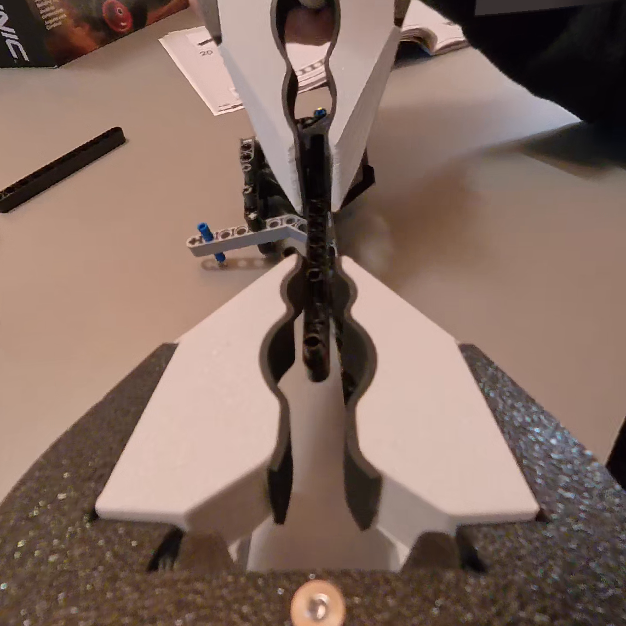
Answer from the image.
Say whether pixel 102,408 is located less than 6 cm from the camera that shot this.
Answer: No
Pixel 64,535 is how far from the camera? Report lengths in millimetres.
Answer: About 62 mm
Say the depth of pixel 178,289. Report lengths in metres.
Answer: About 0.217 m
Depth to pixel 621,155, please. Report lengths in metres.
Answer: About 0.286 m
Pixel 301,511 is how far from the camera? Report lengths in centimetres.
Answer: About 16.0 cm
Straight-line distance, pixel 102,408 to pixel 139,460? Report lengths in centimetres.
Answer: About 1.6 cm
